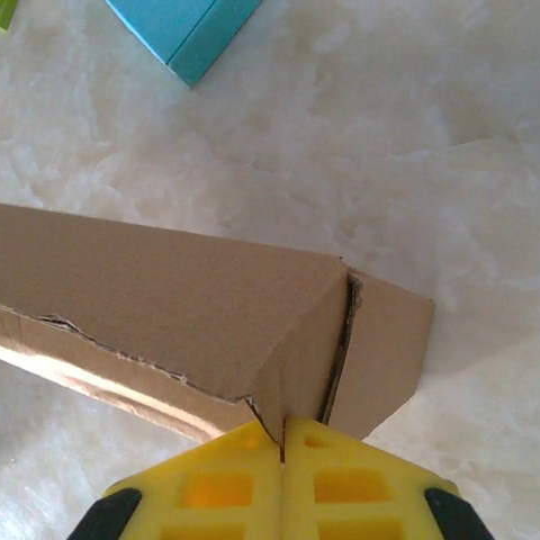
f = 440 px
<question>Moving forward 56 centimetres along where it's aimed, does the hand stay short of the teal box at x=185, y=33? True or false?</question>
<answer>False</answer>
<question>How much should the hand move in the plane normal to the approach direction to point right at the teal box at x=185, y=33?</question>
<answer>Left by 6.1 centimetres, then up by 9.0 centimetres</answer>
